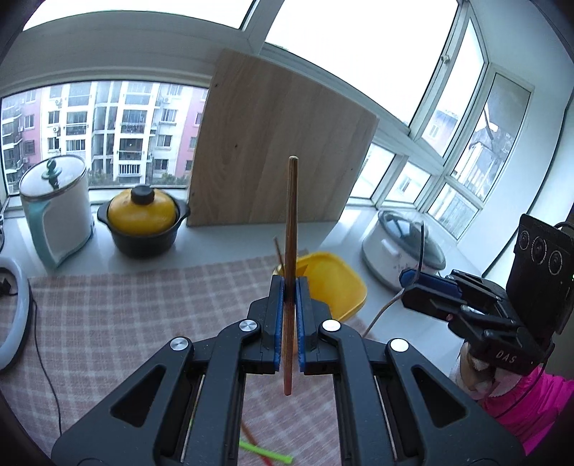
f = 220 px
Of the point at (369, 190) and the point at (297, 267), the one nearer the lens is the point at (297, 267).
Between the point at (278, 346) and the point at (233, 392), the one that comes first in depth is the point at (233, 392).
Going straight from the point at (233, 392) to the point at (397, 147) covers 104 cm.
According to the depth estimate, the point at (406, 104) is 82 cm from the camera.
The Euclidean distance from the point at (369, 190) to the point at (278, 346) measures 114 cm.
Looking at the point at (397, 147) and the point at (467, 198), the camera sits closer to the point at (397, 147).
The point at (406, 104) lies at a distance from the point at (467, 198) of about 99 cm.
